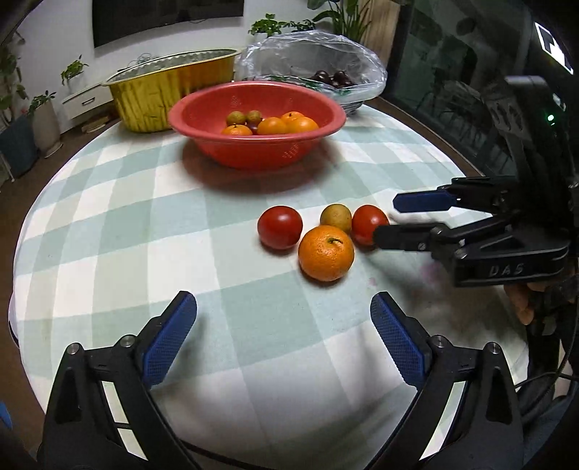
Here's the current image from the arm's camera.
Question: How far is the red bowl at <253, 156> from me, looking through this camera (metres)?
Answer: Depth: 0.191 m.

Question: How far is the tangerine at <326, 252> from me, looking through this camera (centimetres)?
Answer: Estimated at 13.8 cm.

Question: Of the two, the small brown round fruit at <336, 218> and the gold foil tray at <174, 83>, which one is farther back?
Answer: The gold foil tray is the farther one.

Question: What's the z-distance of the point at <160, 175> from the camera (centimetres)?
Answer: It's 21.3 cm away.

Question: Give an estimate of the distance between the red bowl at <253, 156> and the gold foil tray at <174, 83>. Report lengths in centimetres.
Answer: roughly 17.3 cm

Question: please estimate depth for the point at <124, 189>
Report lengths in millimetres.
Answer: Around 196 mm.

